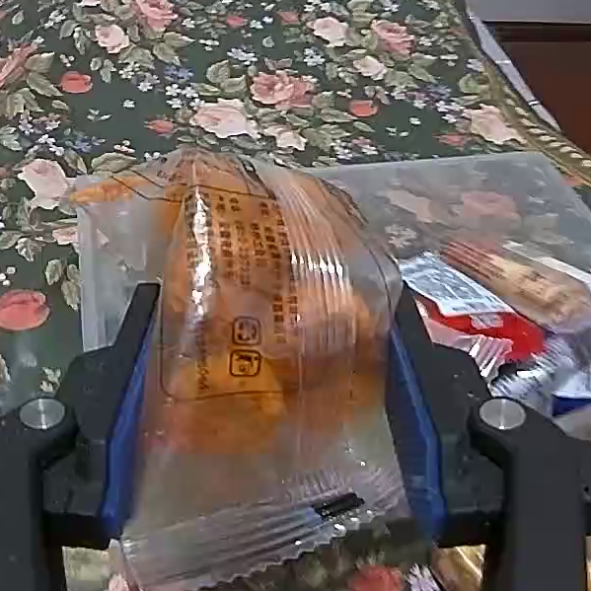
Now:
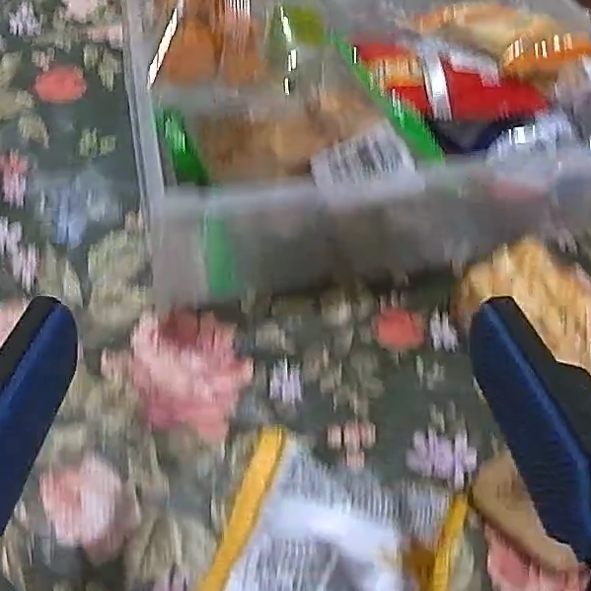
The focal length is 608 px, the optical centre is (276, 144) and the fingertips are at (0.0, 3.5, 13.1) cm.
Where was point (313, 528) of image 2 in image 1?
out of view
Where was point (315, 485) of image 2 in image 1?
out of view
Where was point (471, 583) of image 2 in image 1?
out of view
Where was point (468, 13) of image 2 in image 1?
[464, 235]
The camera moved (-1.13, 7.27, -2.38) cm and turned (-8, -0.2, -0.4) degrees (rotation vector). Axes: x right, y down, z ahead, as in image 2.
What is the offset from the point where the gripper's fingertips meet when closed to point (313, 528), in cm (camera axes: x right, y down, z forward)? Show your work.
Same point in image 1: out of view, so can't triangulate
Depth by eye ≈ 15.8 cm
Right of the camera ≈ 1.1 cm
Down from the camera ≈ 11.7 cm
Offset = (right, down, depth) − fingertips = (1.1, 11.7, 15.8) − (0.0, 3.5, 13.1) = (1.1, 8.2, 2.7) cm
If I closed now, would that point be between the fingertips? no
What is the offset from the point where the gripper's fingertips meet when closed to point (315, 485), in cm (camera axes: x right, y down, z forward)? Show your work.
Same point in image 1: out of view, so can't triangulate
Depth by eye ≈ 17.0 cm
Right of the camera ≈ 1.2 cm
Down from the camera ≈ 10.8 cm
Offset = (right, down, depth) − fingertips = (1.2, 10.8, 17.0) − (0.0, 3.5, 13.1) = (1.2, 7.3, 3.9) cm
If I closed now, would that point be between the fingertips? no
